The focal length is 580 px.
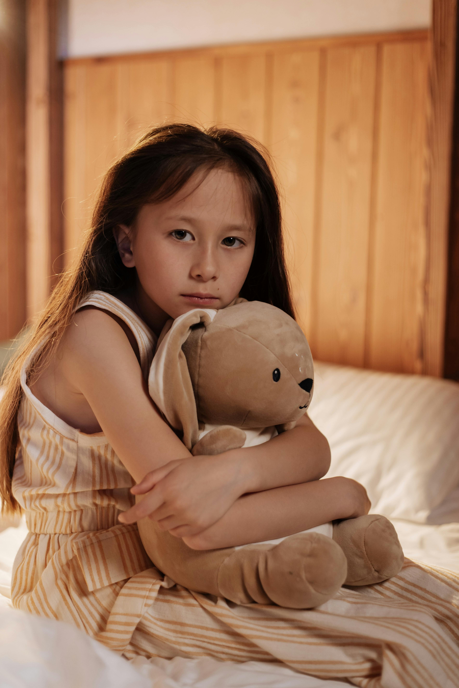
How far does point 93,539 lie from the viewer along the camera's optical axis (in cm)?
80

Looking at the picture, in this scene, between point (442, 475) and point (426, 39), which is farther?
point (426, 39)

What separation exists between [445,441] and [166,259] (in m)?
0.97

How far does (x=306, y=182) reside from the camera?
6.58ft

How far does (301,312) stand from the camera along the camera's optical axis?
6.86 ft

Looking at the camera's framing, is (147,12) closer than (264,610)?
No

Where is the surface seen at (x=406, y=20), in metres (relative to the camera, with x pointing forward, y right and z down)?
(1.83, 0.56, -1.02)

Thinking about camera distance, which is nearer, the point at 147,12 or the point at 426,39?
the point at 426,39

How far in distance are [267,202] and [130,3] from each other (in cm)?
174

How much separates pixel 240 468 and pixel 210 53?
184 centimetres

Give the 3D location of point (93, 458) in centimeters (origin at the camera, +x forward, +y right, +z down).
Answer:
(82, -19, 16)

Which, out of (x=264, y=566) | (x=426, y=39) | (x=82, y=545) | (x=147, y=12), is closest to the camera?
(x=264, y=566)

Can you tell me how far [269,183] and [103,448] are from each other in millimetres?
462

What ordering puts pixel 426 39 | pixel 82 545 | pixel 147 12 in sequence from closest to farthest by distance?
1. pixel 82 545
2. pixel 426 39
3. pixel 147 12

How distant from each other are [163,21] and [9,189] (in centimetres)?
90

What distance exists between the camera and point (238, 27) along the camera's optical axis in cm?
204

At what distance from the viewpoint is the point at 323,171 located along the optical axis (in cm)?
198

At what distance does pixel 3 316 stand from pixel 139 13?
130 centimetres

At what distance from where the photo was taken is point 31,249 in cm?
244

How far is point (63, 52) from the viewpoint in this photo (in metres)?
2.33

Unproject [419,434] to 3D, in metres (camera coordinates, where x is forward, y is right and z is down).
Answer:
(1.45, 0.47, 0.23)

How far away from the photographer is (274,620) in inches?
26.4

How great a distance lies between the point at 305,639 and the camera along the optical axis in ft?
2.16
